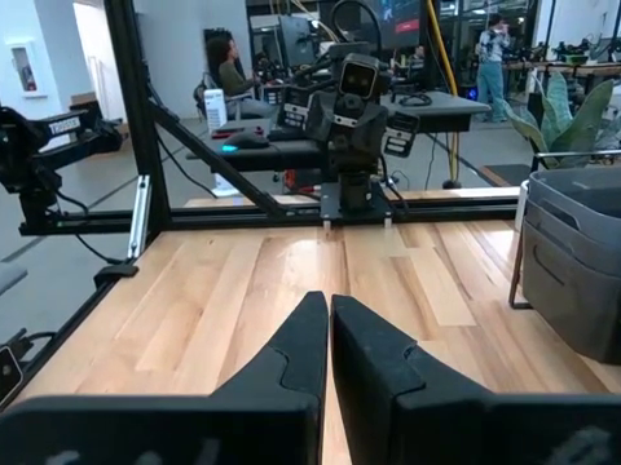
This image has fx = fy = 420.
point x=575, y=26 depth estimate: 4.1 meters.
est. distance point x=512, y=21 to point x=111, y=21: 4.8 meters.
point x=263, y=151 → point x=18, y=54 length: 4.5 meters.
